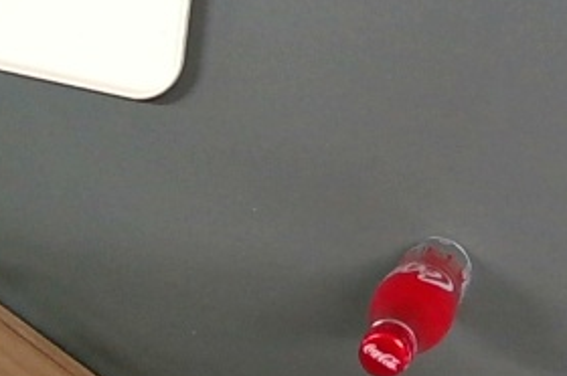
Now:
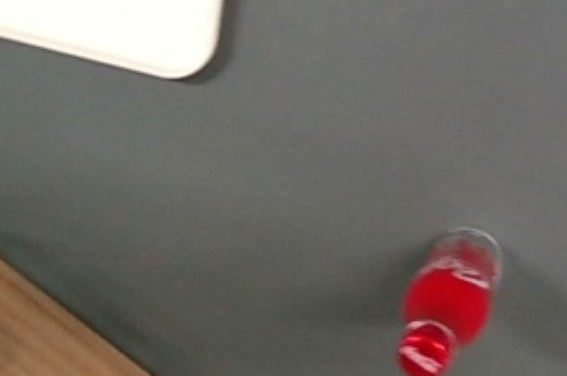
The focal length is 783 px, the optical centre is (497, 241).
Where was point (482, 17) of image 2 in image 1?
[443, 28]
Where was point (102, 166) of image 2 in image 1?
[73, 189]
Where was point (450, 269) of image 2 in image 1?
[414, 272]
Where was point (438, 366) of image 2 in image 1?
[398, 364]
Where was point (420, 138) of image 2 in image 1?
[386, 149]
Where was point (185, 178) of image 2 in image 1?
[156, 198]
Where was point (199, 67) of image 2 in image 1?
[167, 87]
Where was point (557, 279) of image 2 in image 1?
[527, 285]
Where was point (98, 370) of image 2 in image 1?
out of view
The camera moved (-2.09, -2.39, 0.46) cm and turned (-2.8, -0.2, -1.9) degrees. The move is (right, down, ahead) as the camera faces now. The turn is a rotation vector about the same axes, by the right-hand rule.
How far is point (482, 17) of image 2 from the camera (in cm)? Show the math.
In image 1: (443, 28)
Lens distortion: small
Without the rotation = (443, 28) rotated by (2.8, 0.2, 1.9) degrees = (453, -15)
Parallax in y = -15 - 17 = -32 px
Pixels from centre = -15 - 241 = -256 px
Depth = (focal length · move down - pixels from centre · move ahead) / parallax = (783 · (-2.39) - (-256) · 0.46) / (-32) = (-1871.37 - (-117.76)) / (-32) = -1753.61 / (-32) = 54.8 cm
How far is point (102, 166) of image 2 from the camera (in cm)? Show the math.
In image 1: (73, 189)
Lens distortion: small
Without the rotation = (73, 189) rotated by (2.8, 0.2, 1.9) degrees = (77, 136)
Parallax in y = 136 - 166 = -30 px
Pixels from centre = 136 - 241 = -105 px
Depth = (focal length · move down - pixels from centre · move ahead) / parallax = (783 · (-2.39) - (-105) · 0.46) / (-30) = (-1871.37 - (-48.3)) / (-30) = -1823.07 / (-30) = 60.8 cm
